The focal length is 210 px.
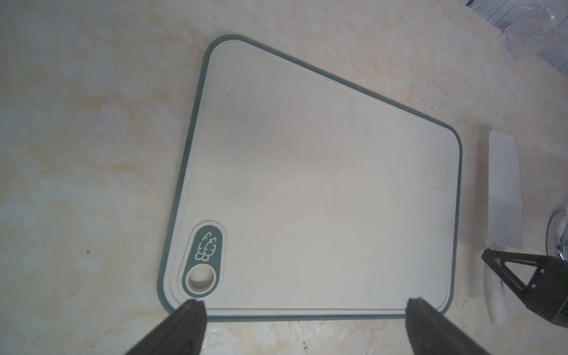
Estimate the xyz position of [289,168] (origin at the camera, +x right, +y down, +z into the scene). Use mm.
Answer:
(8, -10, 254)

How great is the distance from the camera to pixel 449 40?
1.205ft

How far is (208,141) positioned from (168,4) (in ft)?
0.45

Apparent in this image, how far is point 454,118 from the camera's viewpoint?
0.36 metres

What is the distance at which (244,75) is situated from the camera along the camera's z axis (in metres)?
0.24

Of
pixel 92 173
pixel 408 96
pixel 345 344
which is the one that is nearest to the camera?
pixel 92 173

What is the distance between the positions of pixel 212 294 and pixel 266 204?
100 mm

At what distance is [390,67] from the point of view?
31.6cm

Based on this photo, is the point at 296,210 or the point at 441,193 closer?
the point at 296,210

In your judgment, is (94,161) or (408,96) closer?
(94,161)

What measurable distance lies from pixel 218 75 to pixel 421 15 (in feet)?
1.18

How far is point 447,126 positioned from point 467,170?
0.08 meters

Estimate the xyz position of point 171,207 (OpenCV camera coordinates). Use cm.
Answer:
(-10.9, 2.8, 21.3)

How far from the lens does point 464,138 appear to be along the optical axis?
1.186 ft

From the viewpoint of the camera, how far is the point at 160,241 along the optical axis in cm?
20.9

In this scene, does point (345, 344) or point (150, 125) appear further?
point (345, 344)

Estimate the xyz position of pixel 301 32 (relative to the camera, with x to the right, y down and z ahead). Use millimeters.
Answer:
(23, -173, 271)

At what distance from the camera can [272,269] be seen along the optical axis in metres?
0.24

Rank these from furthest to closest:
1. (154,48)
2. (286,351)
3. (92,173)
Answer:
(286,351), (154,48), (92,173)

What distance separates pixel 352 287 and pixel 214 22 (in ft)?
1.10

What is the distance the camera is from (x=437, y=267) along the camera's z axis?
32.3cm

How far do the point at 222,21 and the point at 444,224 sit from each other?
0.41 meters

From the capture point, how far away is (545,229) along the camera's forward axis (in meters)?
0.43
